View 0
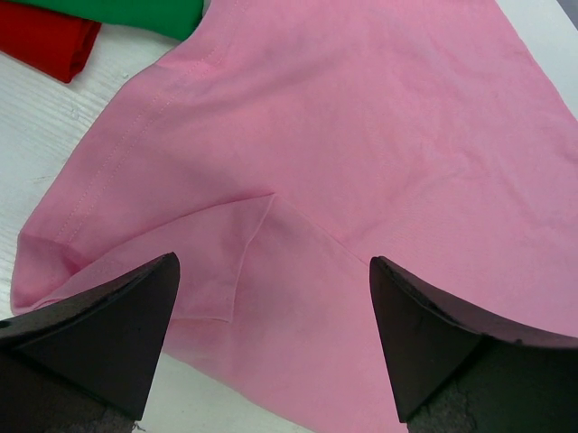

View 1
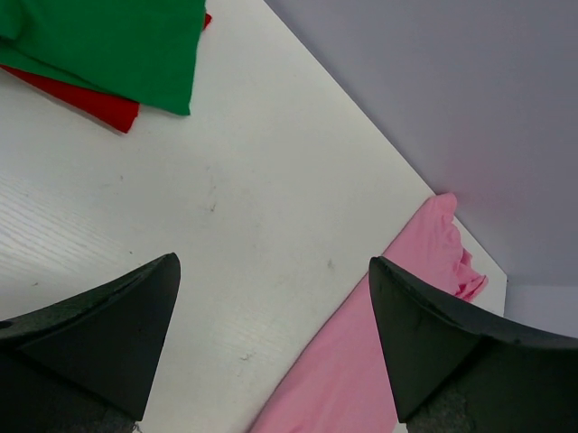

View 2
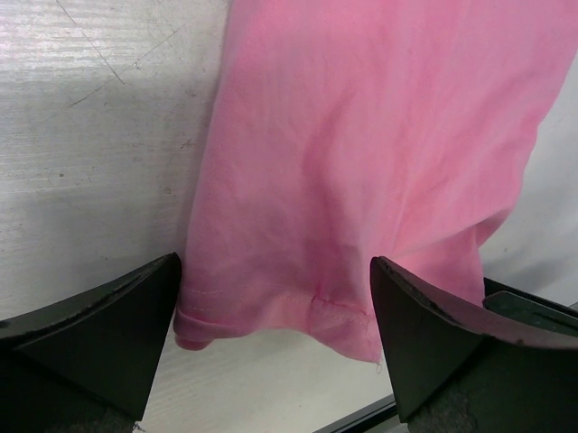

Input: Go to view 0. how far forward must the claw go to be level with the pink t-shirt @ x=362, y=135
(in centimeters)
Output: around 11.7 cm
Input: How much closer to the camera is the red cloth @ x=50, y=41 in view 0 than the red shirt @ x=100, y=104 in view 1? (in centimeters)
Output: 14.2 cm
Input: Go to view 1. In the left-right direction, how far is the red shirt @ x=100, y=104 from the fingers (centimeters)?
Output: left: 15.6 cm
